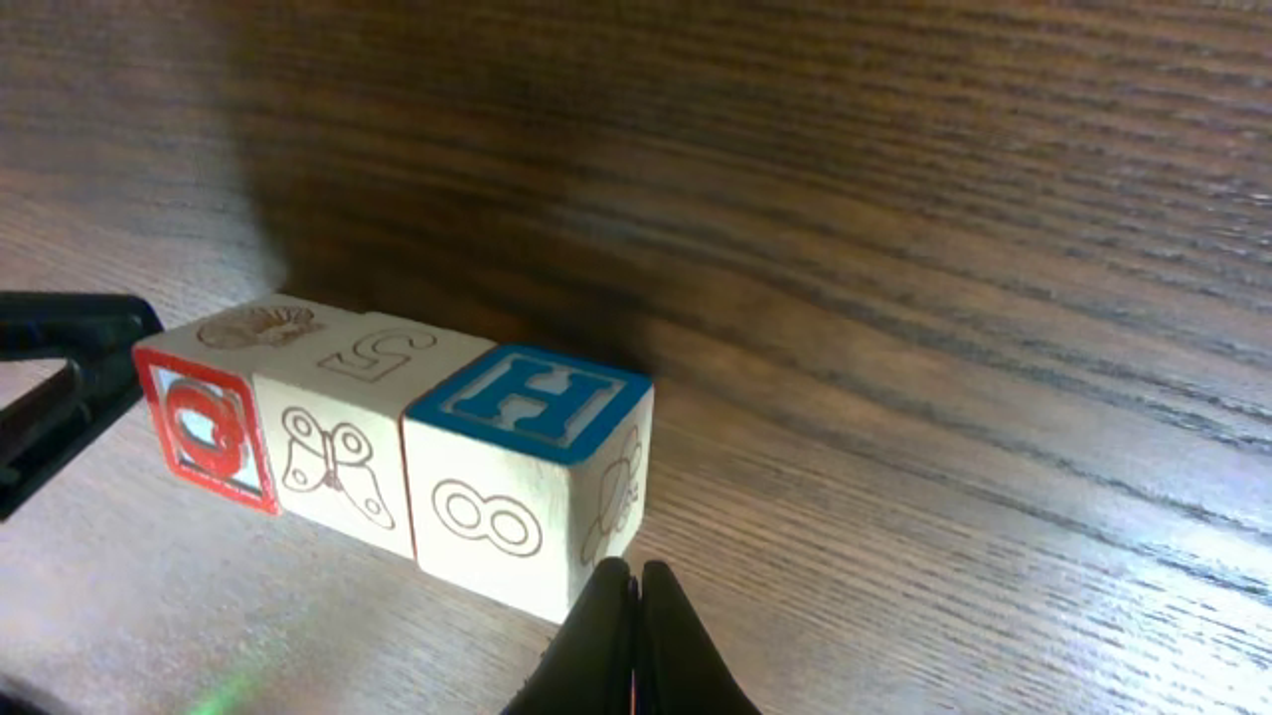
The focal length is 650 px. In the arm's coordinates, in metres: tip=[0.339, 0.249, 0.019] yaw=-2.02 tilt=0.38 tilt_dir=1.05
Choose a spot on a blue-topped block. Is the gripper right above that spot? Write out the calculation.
Blue-topped block: at (531, 400)
Going straight down, the gripper lands at: (686, 491)
Error right in the picture ≈ -0.021 m
Error up in the picture ≈ 0.023 m
Picture right, in the arm's axes = (cos(yaw), sin(yaw)) = (cos(-2.02), sin(-2.02)) = (-0.434, -0.901)
Picture up, in the arm's axes = (-sin(yaw), cos(yaw)) = (0.901, -0.434)
Move = error right × picture right + error up × picture up = -0.021 × (-0.434, -0.901) + 0.023 × (0.901, -0.434) = (0.030, 0.009) m
New position = tip + move = (0.339, 0.249) + (0.030, 0.009) = (0.369, 0.258) m
Length of the move = √(0.030² + 0.009²) = 0.031 m
Lined up (within 0.02 m)? 0.031 ≥ 0.02, so no
